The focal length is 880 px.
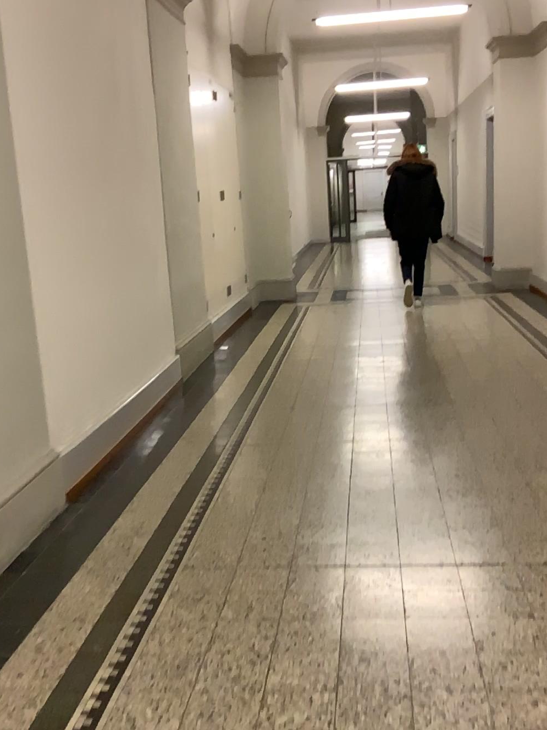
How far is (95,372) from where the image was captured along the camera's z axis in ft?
15.4

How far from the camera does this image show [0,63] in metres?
3.63

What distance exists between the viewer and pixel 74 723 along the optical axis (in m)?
2.33

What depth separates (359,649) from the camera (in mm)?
2607

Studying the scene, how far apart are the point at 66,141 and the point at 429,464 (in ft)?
7.79

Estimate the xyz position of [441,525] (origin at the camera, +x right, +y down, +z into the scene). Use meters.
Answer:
(0.67, 0.64, 3.51)

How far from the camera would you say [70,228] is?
4.33 meters

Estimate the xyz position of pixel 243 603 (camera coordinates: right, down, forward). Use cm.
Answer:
(-10, 79, 294)

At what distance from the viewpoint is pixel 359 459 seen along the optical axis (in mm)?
4380

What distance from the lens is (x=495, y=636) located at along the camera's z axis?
2.63 metres

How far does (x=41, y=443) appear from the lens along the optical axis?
3.87 meters

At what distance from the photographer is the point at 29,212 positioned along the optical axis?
12.6 feet

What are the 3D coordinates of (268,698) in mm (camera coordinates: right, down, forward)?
(-13, 897, 2379)

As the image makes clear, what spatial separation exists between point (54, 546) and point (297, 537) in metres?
0.96
